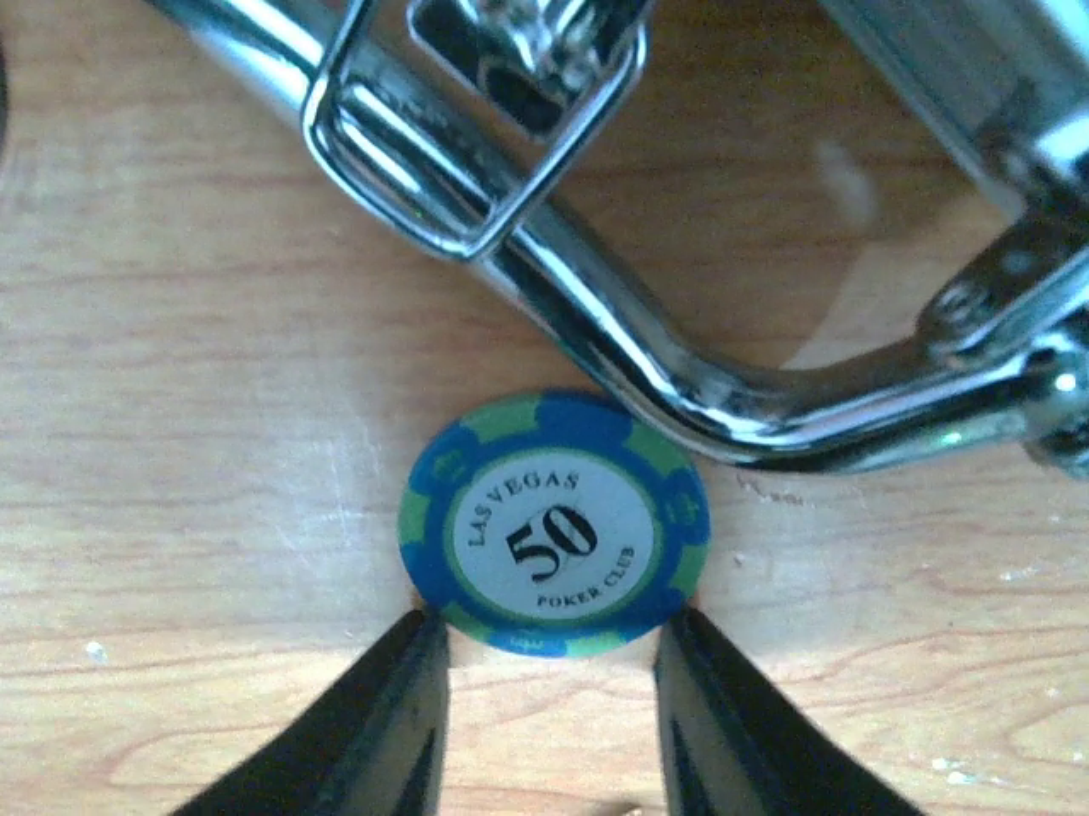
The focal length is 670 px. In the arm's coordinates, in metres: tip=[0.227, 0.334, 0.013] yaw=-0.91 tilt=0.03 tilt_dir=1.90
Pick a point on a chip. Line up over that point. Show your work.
Chip: at (557, 522)
Spot straight below the gripper: (552, 643)
Error right in the picture ≈ 0.001 m
Error up in the picture ≈ 0.024 m
Picture right, in the arm's axes = (cos(yaw), sin(yaw)) = (cos(-0.91), sin(-0.91)) = (0.614, -0.790)
Picture up, in the arm's axes = (-sin(yaw), cos(yaw)) = (0.790, 0.614)
Move = error right × picture right + error up × picture up = 0.001 × (0.614, -0.790) + 0.024 × (0.790, 0.614) = (0.020, 0.014) m
Goal = tip + move = (0.227, 0.334) + (0.020, 0.014) = (0.247, 0.348) m
Length of the move = √(0.020² + 0.014²) = 0.024 m
Lined up before the move (within 0.02 m)? 0.024 ≥ 0.02, so no
